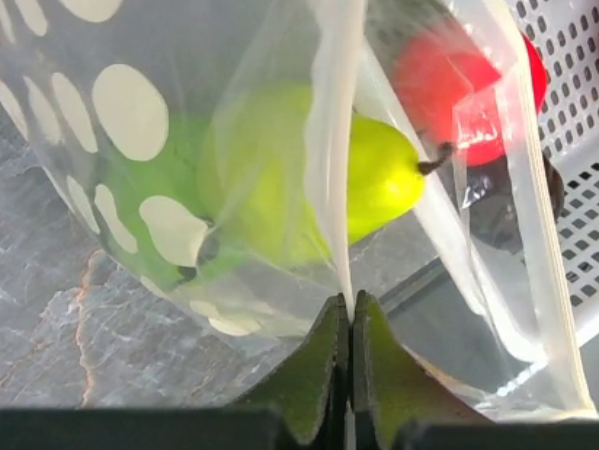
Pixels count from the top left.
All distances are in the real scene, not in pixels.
Can you estimate how far pixel 57,280 is from pixel 35,274?
=> 0.4 inches
Let me check the distance from pixel 250,347 to pixel 22,158.
1. 3.9 inches
2. 6.8 inches
=> 2.
From the camera's point of view, which is nearer: pixel 22,158 or pixel 250,347?
1. pixel 250,347
2. pixel 22,158
=> 2.
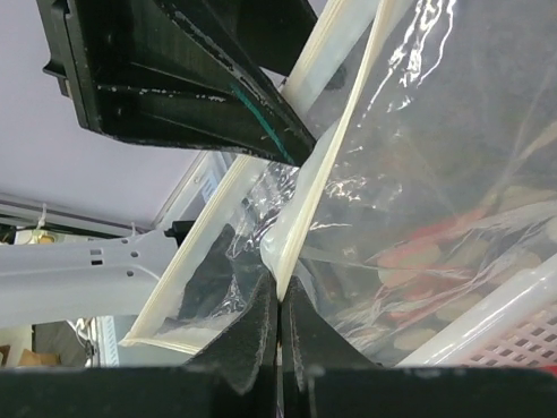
Can you estimate how far pixel 11,19 is from pixel 30,109?
1. 4.5 inches
2. 2.5 inches
3. 1.3 inches
=> 1.
Let me check the distance from pixel 36,102 to pixel 7,156.
1. 3.9 inches
2. 7.1 inches
=> 1.
From the camera's point of view, which is nearer: pixel 41,252 or pixel 31,67?
1. pixel 41,252
2. pixel 31,67
=> 1.
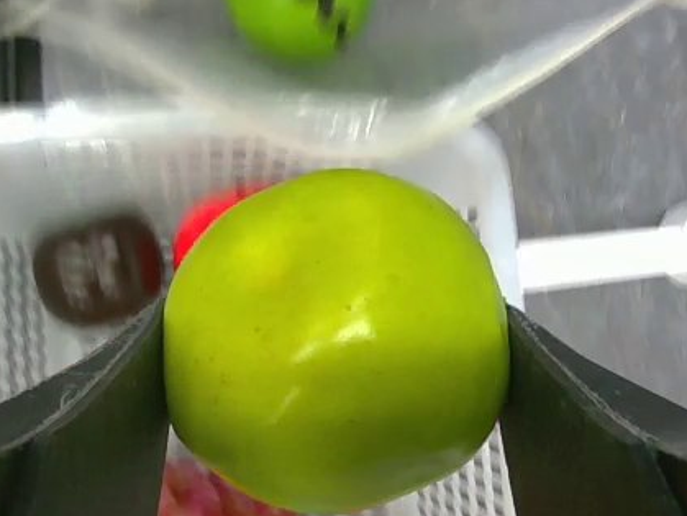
Can you estimate how far pixel 279,262 is from pixel 215,511?
1. 3.6 inches
2. 10.0 inches
3. 6.0 inches
=> 2.
Let me check the distance from pixel 140,192 to pixel 653,182.
1. 20.7 inches
2. 9.0 inches
3. 13.6 inches
4. 5.9 inches
=> 3.
From the camera's point of view, which is nearer: pixel 225,264 or pixel 192,195?
1. pixel 192,195
2. pixel 225,264
=> 2.
